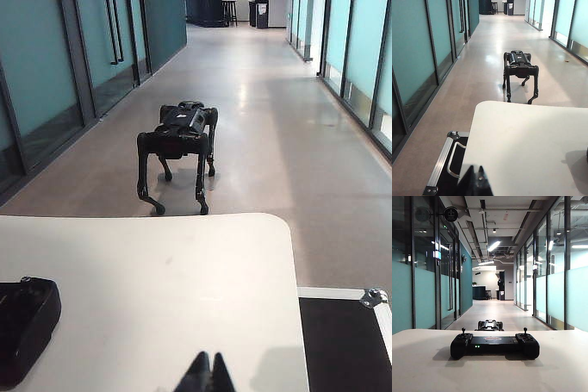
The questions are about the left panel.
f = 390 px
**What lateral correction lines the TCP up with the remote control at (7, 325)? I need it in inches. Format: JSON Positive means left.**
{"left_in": 8.3}

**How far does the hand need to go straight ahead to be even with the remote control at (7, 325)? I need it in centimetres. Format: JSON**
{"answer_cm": 18.0}

